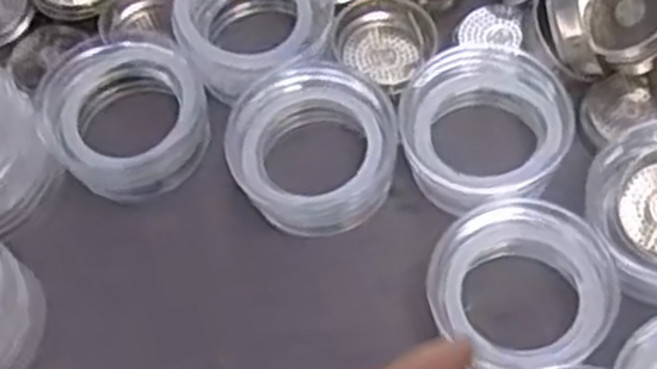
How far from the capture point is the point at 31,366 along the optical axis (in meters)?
0.386

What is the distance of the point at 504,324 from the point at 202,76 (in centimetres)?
16.5

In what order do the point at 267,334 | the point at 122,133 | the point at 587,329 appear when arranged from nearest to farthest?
the point at 587,329 < the point at 267,334 < the point at 122,133

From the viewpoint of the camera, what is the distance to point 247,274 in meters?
0.393

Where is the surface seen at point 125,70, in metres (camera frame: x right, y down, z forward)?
(-0.088, -0.049, 0.426)

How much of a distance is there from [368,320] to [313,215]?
5.1 centimetres

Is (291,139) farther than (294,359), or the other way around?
(291,139)

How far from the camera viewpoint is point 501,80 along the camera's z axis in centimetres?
39.8

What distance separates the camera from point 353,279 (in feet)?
1.272

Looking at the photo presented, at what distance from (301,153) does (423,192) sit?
55 mm

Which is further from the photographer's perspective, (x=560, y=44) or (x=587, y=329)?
(x=560, y=44)

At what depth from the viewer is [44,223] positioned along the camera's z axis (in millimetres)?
409

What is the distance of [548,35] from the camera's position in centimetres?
39.5

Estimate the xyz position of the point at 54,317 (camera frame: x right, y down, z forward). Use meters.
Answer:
(-0.111, 0.054, 0.393)

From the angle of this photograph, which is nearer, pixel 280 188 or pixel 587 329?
pixel 587 329

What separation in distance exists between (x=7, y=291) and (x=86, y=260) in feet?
0.133

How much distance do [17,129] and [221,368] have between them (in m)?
0.130

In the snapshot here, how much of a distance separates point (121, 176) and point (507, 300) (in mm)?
169

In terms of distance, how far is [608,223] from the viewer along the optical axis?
0.366 metres

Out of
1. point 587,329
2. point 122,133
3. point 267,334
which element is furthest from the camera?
point 122,133

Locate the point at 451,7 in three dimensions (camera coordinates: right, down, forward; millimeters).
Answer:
(57, -82, 444)

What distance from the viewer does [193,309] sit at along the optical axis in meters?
0.386

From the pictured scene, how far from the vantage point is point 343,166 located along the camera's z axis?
41.0 cm
